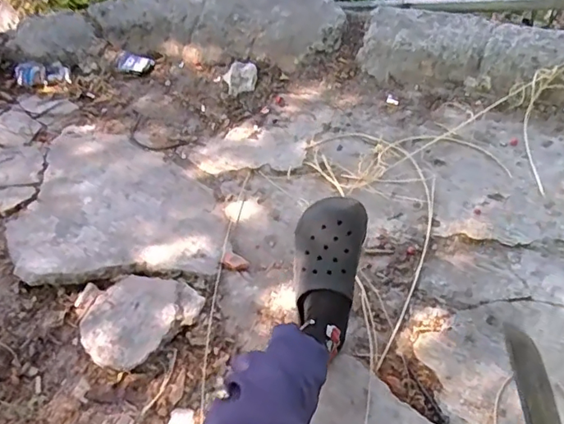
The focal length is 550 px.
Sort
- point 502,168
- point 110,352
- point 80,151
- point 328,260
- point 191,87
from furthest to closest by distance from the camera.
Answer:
point 191,87 > point 80,151 > point 502,168 > point 110,352 > point 328,260

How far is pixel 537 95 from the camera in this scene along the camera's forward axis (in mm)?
1372

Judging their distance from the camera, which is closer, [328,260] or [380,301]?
[328,260]

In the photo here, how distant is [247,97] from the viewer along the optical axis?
1.56 meters

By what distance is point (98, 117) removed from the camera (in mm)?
1579

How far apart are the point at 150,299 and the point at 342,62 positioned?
927 mm

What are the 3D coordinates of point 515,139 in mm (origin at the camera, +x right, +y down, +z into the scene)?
(569, -177, 1332)

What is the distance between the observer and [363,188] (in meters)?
1.28

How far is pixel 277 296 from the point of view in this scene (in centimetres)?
110.2

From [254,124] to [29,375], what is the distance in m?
0.82

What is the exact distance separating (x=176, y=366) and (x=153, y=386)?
0.05 metres

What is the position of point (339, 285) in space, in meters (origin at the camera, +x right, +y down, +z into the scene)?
(0.096, 0.122, 0.912)

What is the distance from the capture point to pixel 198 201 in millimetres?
1296

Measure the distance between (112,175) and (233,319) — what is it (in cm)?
53.5

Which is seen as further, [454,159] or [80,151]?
[80,151]

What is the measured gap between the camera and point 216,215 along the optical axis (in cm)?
126.4

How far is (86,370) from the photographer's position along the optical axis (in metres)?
1.02

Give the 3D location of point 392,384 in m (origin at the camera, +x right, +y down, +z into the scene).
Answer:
(0.190, 0.298, 0.946)

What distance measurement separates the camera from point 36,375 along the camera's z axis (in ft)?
3.42

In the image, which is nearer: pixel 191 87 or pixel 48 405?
pixel 48 405

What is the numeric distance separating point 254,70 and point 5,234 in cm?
80.9

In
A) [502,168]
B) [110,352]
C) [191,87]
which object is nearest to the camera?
[110,352]

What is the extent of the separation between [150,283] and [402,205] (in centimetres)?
57.8
